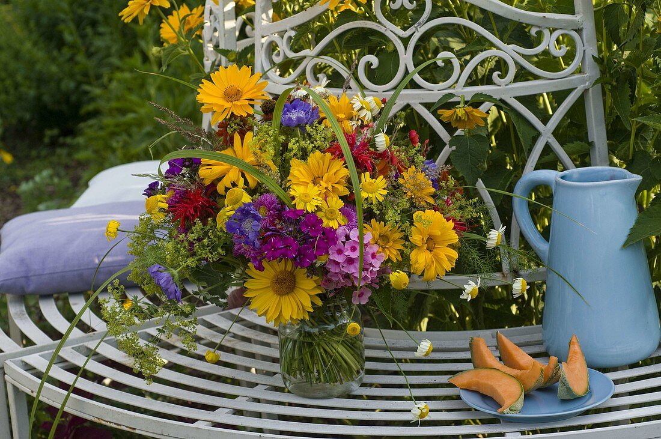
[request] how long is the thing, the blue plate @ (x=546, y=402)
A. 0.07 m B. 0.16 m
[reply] B
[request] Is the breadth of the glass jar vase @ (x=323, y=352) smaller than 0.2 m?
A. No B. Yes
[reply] B
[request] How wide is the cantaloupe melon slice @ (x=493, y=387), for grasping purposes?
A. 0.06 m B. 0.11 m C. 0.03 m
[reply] C
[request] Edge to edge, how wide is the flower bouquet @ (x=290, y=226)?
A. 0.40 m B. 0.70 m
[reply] A
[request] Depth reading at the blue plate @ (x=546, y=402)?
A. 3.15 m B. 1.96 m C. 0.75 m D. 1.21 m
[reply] D
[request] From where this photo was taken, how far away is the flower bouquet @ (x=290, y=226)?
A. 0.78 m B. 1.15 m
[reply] B
